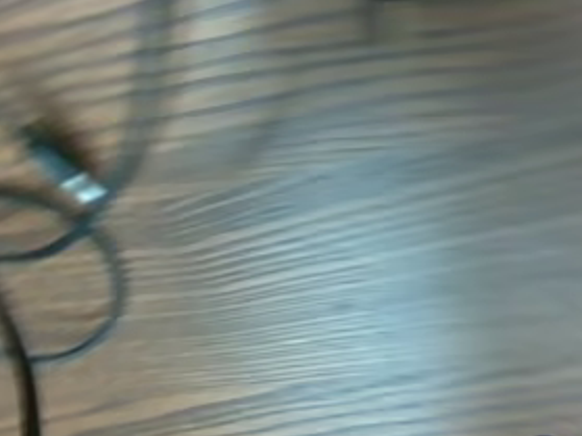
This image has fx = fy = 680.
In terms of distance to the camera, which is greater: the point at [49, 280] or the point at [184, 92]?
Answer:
the point at [49, 280]
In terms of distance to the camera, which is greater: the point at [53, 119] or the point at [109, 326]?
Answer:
the point at [109, 326]
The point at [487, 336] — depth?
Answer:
approx. 24.5cm
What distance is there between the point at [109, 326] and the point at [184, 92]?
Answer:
approx. 10.8cm
